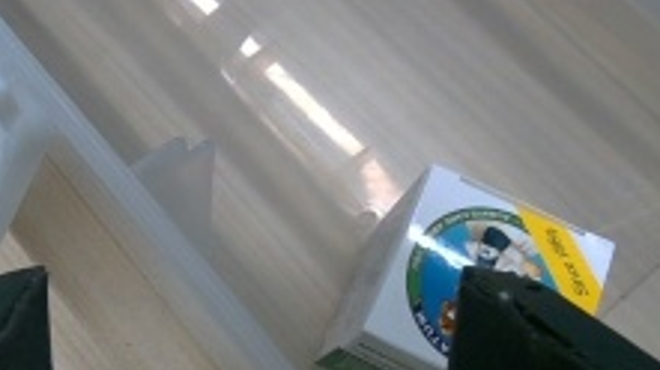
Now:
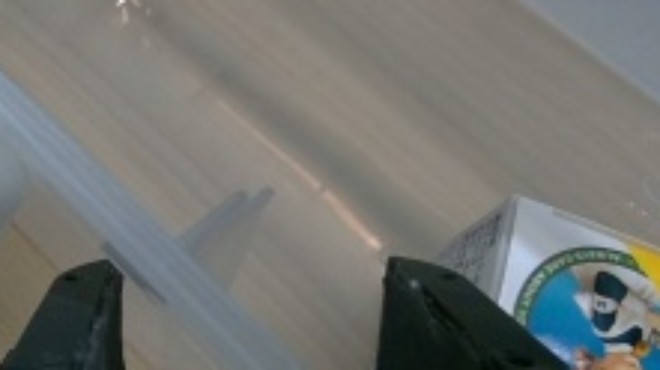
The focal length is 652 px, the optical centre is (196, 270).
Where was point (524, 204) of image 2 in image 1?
[436, 171]
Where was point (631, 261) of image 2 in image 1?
[518, 221]
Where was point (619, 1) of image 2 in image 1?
[608, 11]
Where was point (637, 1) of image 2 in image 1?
[626, 11]
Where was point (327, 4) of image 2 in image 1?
[336, 10]
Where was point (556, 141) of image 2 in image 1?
[532, 135]
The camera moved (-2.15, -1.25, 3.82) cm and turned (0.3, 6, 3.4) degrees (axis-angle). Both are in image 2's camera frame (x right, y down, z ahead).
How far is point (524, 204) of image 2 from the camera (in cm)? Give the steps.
In image 1: (436, 171)
Lens distortion: small
Corrected for the turn = (436, 171) rotated by (-0.3, -6, -3.4) degrees = (355, 166)
Disparity in x = 355 - 524 = -169 px
Pixels from centre = 355 - 196 = 159 px
Depth = (focal length * move right - pixels from centre * move ahead) / disparity = (652 * (-2.15) - 159 * 3.82) / (-169) = (-1401.8 - 607.38) / (-169) = -2009.18 / (-169) = 11.9 cm
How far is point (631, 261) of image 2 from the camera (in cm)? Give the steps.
In image 1: (518, 221)
Lens distortion: small
Corrected for the turn = (518, 221) rotated by (-0.3, -6, -3.4) degrees = (434, 210)
Disparity in x = 434 - 631 = -197 px
Pixels from centre = 434 - 196 = 238 px
Depth = (focal length * move right - pixels from centre * move ahead) / disparity = (652 * (-2.15) - 238 * 3.82) / (-197) = (-1401.8 - 909.16) / (-197) = -2310.96 / (-197) = 11.7 cm
